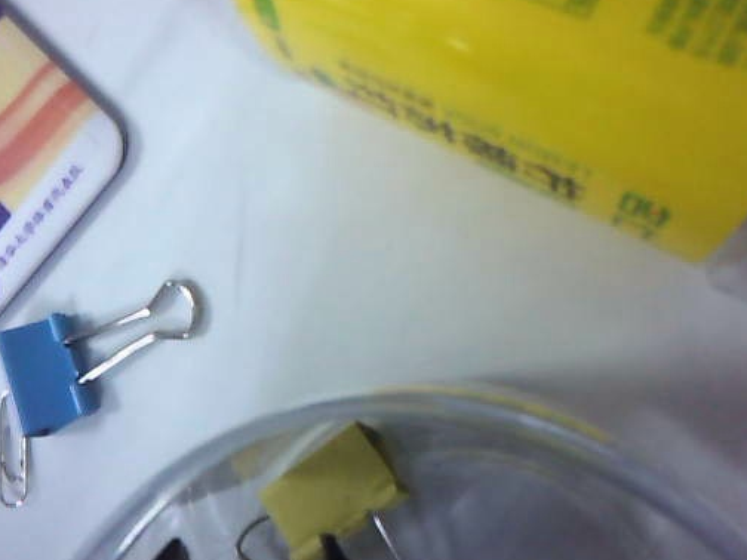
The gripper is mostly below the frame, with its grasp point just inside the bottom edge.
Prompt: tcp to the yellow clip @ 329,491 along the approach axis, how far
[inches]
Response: ~1.1in

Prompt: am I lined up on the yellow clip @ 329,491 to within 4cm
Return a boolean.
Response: true

